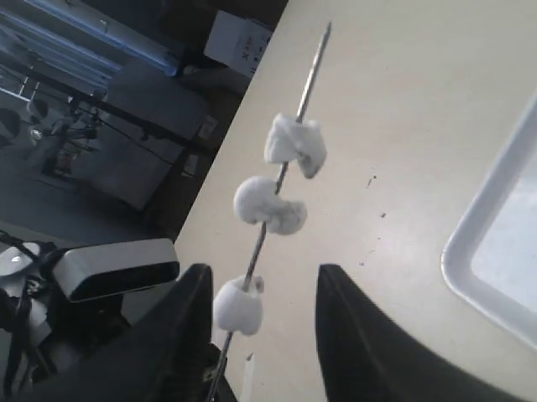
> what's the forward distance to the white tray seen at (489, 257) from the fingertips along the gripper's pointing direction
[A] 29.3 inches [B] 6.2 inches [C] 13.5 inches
[B] 6.2 inches
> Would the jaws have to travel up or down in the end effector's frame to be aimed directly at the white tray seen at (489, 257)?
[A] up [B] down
[B] down
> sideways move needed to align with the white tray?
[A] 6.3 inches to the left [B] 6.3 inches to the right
[B] 6.3 inches to the right
